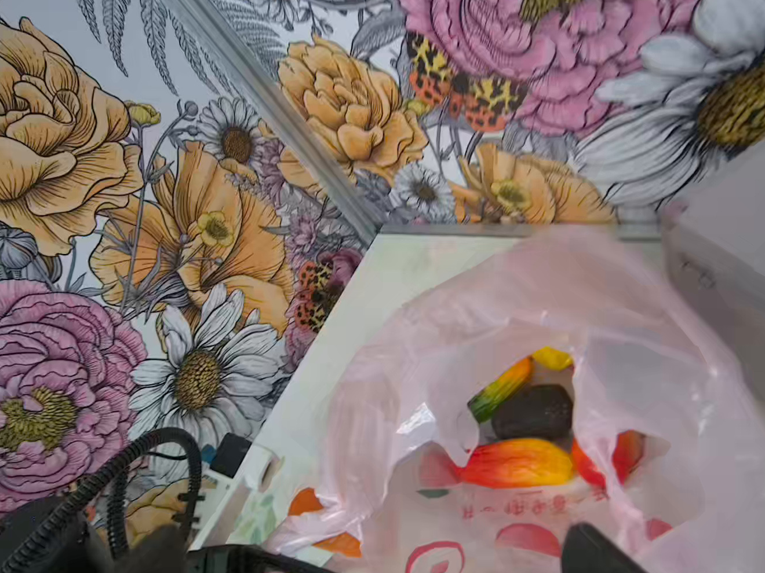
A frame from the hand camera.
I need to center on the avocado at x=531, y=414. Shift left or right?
Right.
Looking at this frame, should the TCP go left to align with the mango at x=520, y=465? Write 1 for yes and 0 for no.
0
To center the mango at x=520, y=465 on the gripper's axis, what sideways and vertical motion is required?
14.9 cm right, 20.1 cm down.
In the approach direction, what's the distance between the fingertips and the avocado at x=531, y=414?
25.3 cm.
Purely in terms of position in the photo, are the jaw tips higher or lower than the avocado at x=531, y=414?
Lower.
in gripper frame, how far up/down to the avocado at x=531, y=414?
16.9 cm down.
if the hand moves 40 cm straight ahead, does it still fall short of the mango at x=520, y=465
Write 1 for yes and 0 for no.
0
